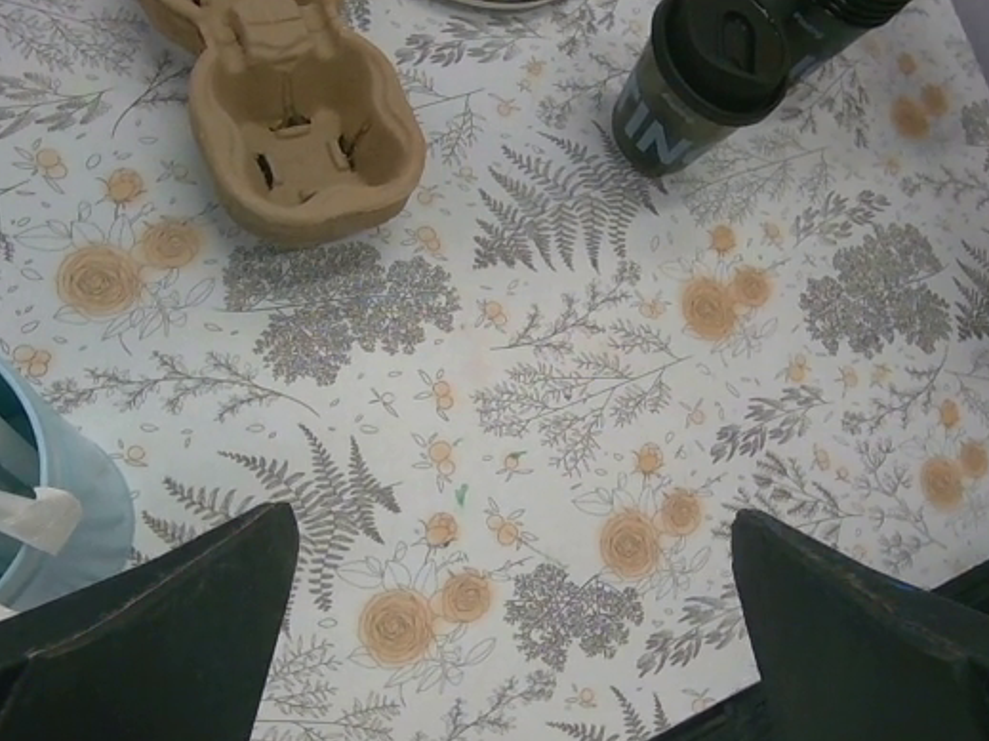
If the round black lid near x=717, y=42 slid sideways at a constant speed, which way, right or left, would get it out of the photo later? left
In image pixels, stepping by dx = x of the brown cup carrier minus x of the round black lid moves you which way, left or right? left
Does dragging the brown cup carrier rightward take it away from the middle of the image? no
